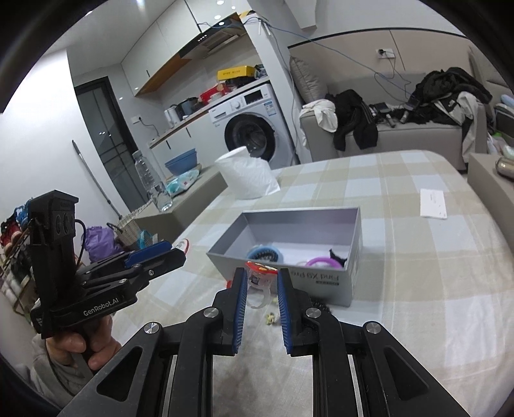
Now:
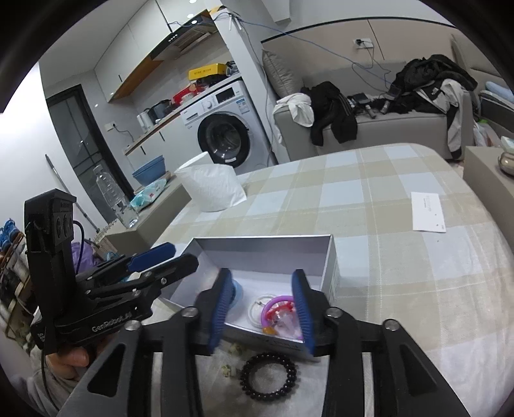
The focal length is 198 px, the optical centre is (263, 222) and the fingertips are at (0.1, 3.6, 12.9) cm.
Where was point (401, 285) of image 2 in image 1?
[410, 253]
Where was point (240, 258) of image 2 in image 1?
[281, 232]
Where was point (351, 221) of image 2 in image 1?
[371, 207]
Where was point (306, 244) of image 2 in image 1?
[338, 217]
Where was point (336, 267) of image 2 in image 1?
[361, 237]
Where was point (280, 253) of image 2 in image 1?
[316, 225]
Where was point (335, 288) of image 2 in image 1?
[360, 251]
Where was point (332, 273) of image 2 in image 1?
[358, 239]
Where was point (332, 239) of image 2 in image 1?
[359, 213]
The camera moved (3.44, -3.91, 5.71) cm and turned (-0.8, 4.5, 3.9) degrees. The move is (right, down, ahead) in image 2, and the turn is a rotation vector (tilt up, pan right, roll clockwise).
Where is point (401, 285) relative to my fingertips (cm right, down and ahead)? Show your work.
In image 1: (410, 253)
Lens distortion: too large to triangulate
Estimated depth ≈ 15.6 cm
Right of the camera ≈ 13.9 cm
Down from the camera ≈ 6.3 cm
Offset = (right, down, depth) − fingertips = (13.9, 6.3, 15.6) − (0.1, 3.6, 12.9) = (13.8, 2.7, 2.7) cm
Is that point where the fingertips would close? no
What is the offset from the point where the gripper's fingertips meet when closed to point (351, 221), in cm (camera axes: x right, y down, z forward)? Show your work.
In image 1: (371, 207)
Lens distortion: too large to triangulate
Estimated depth ≈ 25.7 cm
Right of the camera ≈ 12.3 cm
Down from the camera ≈ -0.3 cm
Offset = (right, down, depth) − fingertips = (12.3, -0.3, 25.7) − (0.1, 3.6, 12.9) = (12.2, -3.9, 12.8) cm
Is that point where the fingertips would close? no
